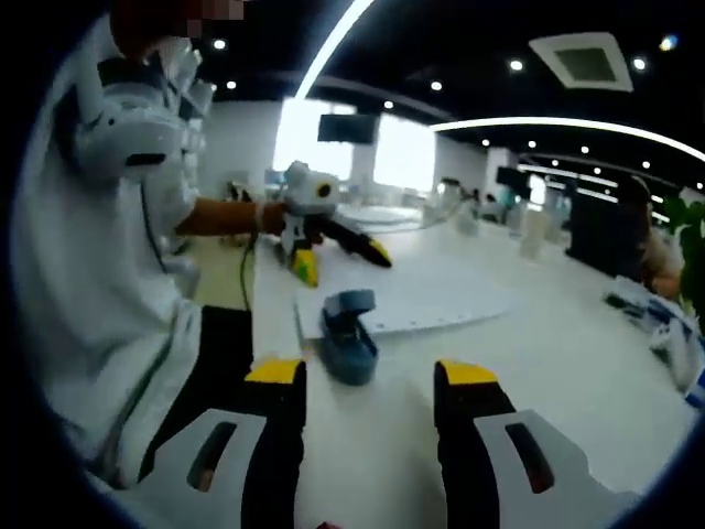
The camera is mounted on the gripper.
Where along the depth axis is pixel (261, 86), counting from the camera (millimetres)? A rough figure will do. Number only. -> 3412
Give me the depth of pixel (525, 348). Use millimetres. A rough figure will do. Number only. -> 166
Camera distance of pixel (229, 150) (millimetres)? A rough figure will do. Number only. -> 3597
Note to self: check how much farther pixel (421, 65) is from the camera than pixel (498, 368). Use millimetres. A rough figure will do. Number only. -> 2577
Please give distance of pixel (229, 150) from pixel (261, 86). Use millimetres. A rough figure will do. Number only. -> 1474
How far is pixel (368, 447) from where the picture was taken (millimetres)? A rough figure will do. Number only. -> 87
